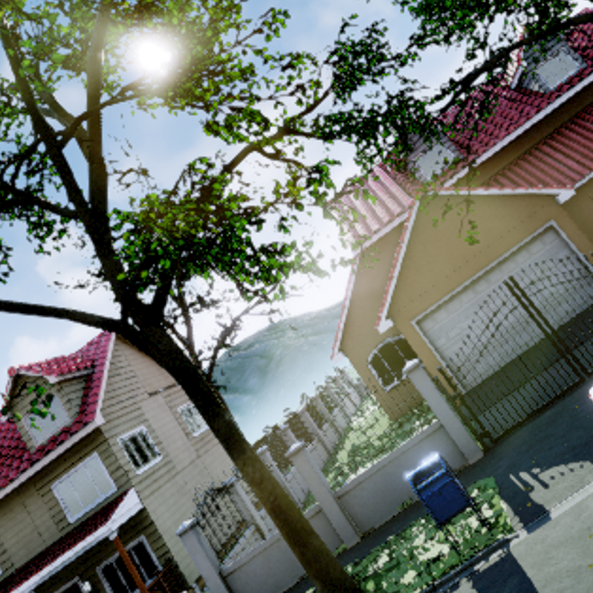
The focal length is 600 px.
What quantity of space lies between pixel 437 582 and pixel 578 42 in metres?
23.1

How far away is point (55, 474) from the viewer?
21.4m

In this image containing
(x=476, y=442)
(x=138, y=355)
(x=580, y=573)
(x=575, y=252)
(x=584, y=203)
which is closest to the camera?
(x=580, y=573)

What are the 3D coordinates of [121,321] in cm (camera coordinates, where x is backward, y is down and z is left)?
(-1162, 38, 329)

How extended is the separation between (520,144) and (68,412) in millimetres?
19382

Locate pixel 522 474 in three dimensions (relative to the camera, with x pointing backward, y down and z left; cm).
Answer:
(-1167, 314, -413)

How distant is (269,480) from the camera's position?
12155 millimetres

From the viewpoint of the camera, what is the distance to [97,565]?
21.2m

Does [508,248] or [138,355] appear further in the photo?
[138,355]

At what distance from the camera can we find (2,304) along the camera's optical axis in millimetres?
10120

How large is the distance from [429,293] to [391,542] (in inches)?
301

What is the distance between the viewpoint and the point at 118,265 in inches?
491

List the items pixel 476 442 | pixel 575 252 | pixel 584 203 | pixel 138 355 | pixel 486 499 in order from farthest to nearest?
pixel 138 355, pixel 584 203, pixel 575 252, pixel 476 442, pixel 486 499

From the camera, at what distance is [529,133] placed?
23208 mm

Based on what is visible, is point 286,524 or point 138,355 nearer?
point 286,524

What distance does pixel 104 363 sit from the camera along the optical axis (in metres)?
23.0

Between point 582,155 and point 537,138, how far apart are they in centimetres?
229

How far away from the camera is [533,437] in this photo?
12908mm

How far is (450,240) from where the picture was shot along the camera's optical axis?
18246 millimetres

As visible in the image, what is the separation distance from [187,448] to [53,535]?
221 inches

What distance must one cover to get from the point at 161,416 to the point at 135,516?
4.73 meters

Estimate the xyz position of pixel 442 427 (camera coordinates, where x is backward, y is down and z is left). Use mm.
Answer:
(-14305, 2834, -3321)

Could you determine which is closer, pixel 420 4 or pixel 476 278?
pixel 476 278
